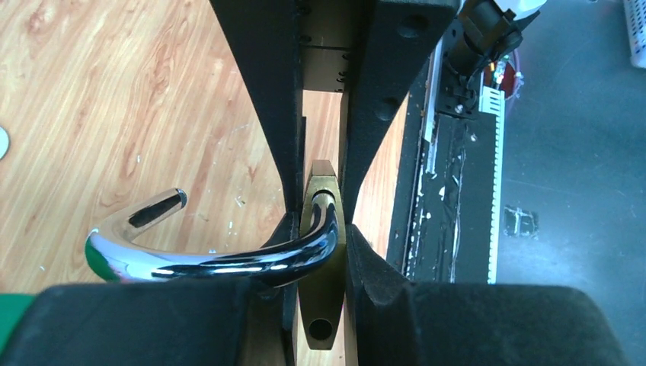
**Question:** For the spot at column 70, row 269 and the spot at column 611, row 292, which is farther from the camera?
**Answer:** spot at column 611, row 292

**Question:** Determine whether the spot at column 444, row 66 is positioned farther from the camera than the spot at column 273, row 81. Yes or no?
**Answer:** Yes.

**Question:** Camera-to-spot at column 340, row 27 range (m)? A rough figure will do. Leave out the unit.
**Answer:** 0.11

**Question:** Estimate how far the spot at column 70, row 269 lies from the spot at column 273, row 81 in the physical scene. Answer in m. A rough figure will do. Leave out the unit.
**Answer:** 0.42

**Question:** What's the length of the vector from the spot at column 611, row 292 to the spot at column 340, row 27 (m)? A rough figure will do. Leave out the unit.
**Answer:** 0.59

**Question:** Distance of the spot at column 13, row 153 from the lens (m)? A rough figure will do. Leave out the unit.
**Answer:** 0.41

